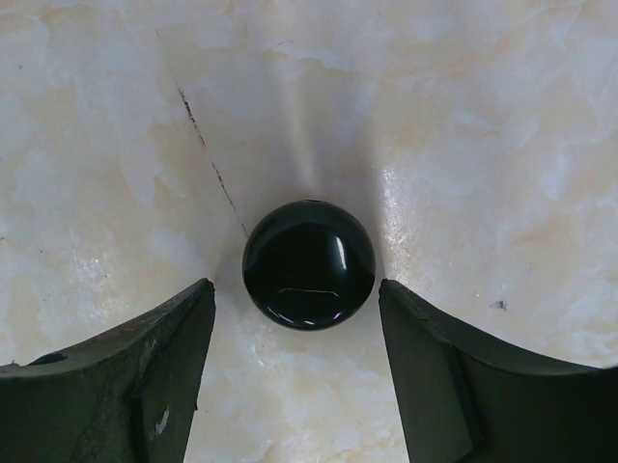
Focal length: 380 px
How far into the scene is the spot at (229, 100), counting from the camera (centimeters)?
13.8 cm.
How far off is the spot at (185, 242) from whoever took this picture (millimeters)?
150 mm.
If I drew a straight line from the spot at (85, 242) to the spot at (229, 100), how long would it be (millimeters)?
80 mm.
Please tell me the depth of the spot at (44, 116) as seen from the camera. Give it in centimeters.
13.7 cm.
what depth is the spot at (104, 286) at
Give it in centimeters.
15.3 cm.
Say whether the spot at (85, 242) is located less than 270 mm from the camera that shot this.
Yes.
